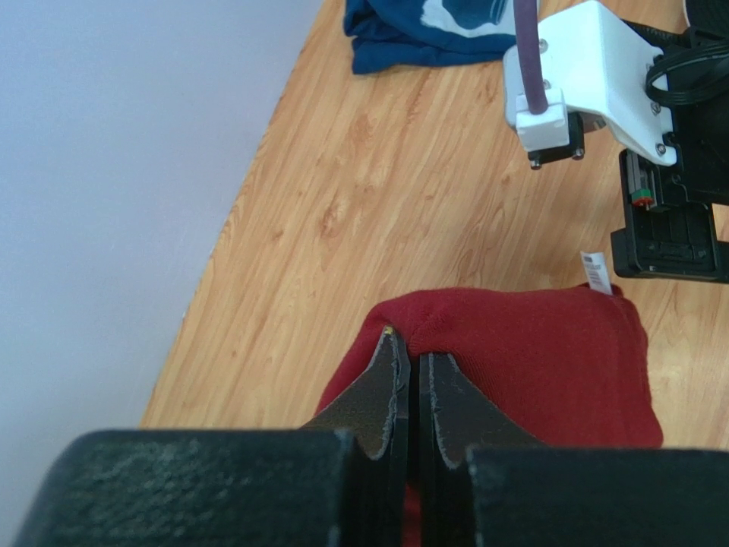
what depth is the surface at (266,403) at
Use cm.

56.5

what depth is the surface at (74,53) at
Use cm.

46.5

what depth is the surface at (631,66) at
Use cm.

20.3

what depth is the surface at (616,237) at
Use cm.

22.4

